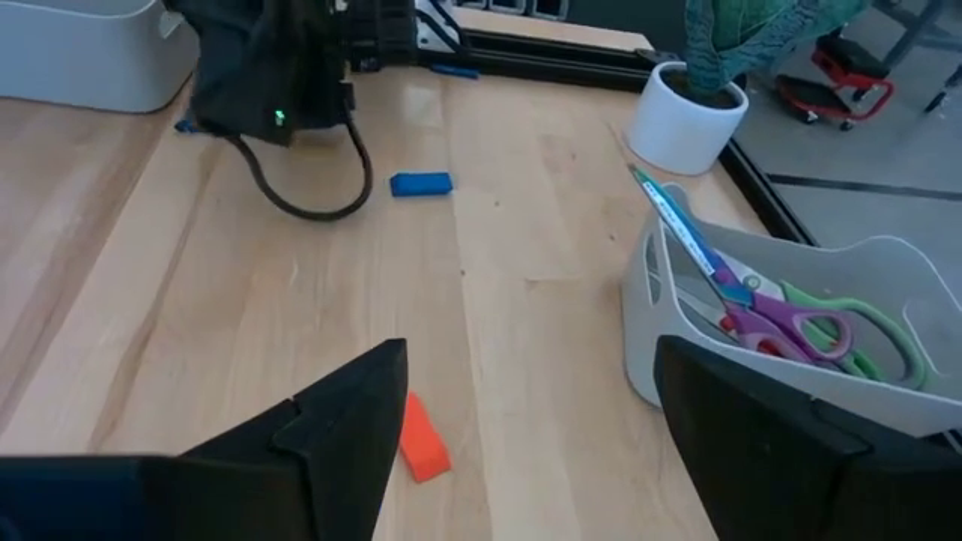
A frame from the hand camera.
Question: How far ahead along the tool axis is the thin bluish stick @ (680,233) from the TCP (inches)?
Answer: Roughly 7.6 in.

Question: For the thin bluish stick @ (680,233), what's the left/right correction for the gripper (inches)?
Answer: 4.4 in to the right, more or less.

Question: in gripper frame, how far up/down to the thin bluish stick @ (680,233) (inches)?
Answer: Shift 1.1 in down.

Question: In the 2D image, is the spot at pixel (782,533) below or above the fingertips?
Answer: In the 2D image, the spot at pixel (782,533) is below the fingertips.

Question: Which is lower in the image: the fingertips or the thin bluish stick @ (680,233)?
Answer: In the image, the fingertips appear lower than the thin bluish stick @ (680,233).

